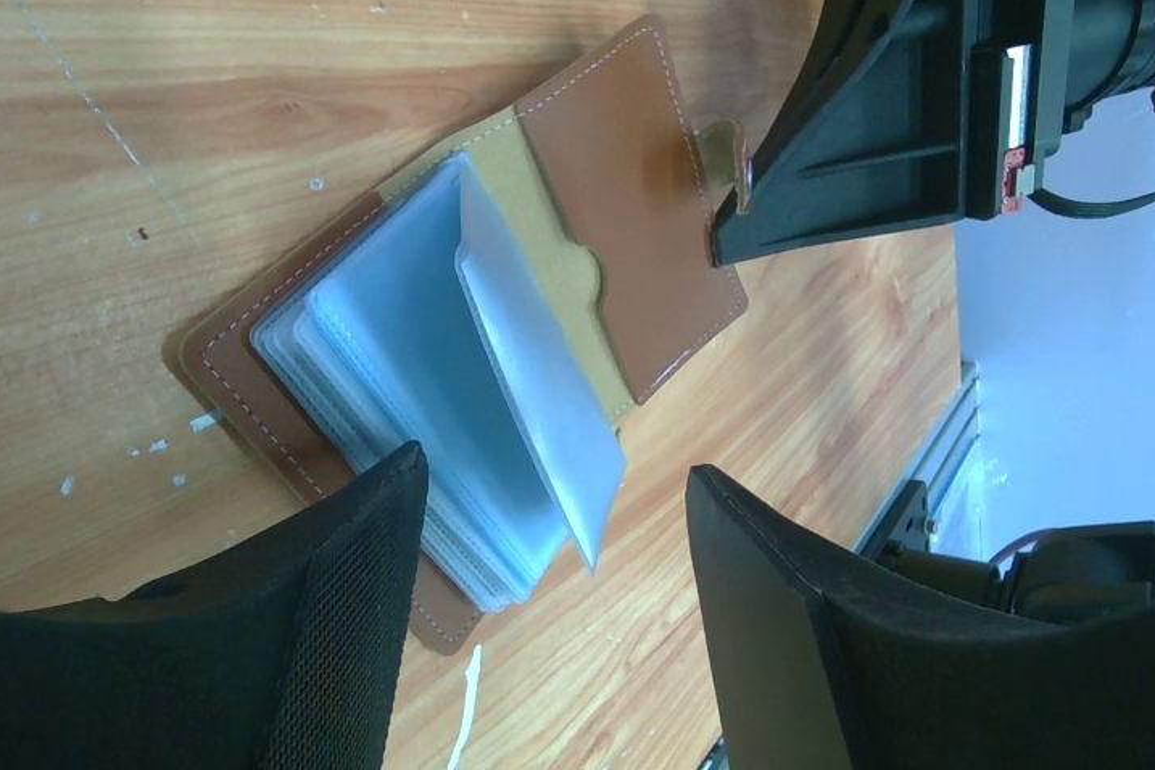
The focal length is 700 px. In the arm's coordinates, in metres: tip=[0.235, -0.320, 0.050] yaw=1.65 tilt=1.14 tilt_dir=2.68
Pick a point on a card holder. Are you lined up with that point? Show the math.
Card holder: at (593, 269)
Going straight down, the gripper lands at: (482, 468)
Offset right in the image ≈ 0.048 m
Offset up in the image ≈ 0.055 m
Image right, in the arm's axes = (cos(yaw), sin(yaw)) = (cos(1.65), sin(1.65)) = (-0.079, 0.997)
Image up, in the arm's axes = (-sin(yaw), cos(yaw)) = (-0.997, -0.079)
Move = offset right * image right + offset up * image up = 0.048 * (-0.079, 0.997) + 0.055 * (-0.997, -0.079) = (-0.059, 0.044) m
Goal = tip + move = (0.235, -0.320) + (-0.059, 0.044) = (0.176, -0.276) m
Distance to move = sqrt((-0.059)^2 + 0.044^2) = 0.074 m
Lined up (within 0.02 m)? 0.074 >= 0.02, so no
